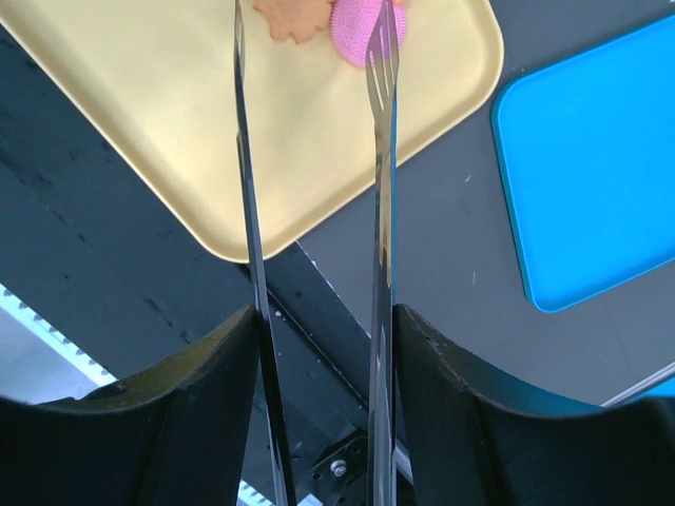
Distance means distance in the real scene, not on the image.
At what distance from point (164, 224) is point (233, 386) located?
0.578 ft

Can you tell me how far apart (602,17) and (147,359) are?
379 millimetres

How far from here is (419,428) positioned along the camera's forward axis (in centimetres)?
10.4

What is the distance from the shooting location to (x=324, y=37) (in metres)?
0.237

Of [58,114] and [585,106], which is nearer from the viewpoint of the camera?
[58,114]

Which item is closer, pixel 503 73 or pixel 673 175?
pixel 503 73

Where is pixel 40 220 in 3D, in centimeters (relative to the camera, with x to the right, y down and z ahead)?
(-17.1, -2.1, 23.5)

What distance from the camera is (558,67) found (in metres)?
0.271

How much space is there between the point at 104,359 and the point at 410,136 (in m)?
0.250

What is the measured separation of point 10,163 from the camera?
0.732ft

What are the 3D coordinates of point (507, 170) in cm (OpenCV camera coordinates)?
(11.7, -5.9, 28.2)

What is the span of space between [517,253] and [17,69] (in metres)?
0.335

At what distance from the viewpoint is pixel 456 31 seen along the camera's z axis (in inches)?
9.83

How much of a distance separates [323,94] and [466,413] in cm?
21.9

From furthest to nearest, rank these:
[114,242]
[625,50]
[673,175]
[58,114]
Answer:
1. [673,175]
2. [625,50]
3. [114,242]
4. [58,114]

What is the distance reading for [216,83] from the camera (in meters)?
0.234

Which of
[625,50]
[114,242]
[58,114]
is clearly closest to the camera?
[58,114]

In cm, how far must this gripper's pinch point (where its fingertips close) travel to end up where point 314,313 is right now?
16.0

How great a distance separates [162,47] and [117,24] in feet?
0.078

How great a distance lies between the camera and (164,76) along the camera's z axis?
0.227m

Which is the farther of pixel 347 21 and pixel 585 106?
pixel 585 106

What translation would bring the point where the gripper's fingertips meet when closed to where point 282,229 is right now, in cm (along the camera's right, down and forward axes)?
(-3.2, -3.8, 12.1)

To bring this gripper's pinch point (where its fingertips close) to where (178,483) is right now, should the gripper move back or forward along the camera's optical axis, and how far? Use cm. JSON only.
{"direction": "back", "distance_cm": 8.0}

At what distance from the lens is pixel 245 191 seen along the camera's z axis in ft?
0.835

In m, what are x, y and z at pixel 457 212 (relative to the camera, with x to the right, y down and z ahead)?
(0.086, -0.032, 0.296)

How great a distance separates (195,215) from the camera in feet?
0.836

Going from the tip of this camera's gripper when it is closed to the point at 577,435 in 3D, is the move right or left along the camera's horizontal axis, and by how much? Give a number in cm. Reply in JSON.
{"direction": "right", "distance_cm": 2.9}
